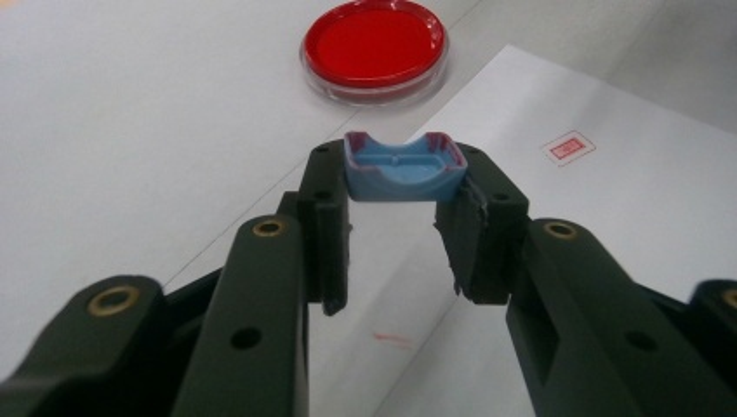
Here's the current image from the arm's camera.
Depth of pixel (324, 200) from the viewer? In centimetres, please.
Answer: Approximately 7.4 centimetres.
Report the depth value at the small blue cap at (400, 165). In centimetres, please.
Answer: 7.8 centimetres or so.
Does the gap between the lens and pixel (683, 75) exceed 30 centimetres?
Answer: no
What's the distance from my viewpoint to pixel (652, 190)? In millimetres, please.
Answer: Roughly 154 millimetres from the viewpoint.
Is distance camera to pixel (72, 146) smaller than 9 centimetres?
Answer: no
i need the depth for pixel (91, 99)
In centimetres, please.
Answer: Looks like 21.6 centimetres.
